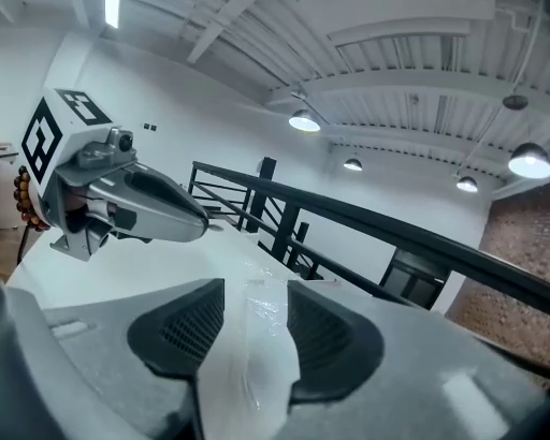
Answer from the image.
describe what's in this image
A wrist-style view past two gripper fingers over a white surface, with a second hand-held gripper carrying a marker cube on the left and a railing, hanging lamps and a brick wall in a large white room behind.
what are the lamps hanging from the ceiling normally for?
They light up the room.
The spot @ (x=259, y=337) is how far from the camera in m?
Approximately 0.24 meters.
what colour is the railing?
Black
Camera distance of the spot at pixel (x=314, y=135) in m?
Depth: 4.95 meters.
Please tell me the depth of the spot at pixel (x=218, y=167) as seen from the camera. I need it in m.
The depth is 1.26 meters.
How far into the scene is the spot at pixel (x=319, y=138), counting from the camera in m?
Close to 5.18 meters.
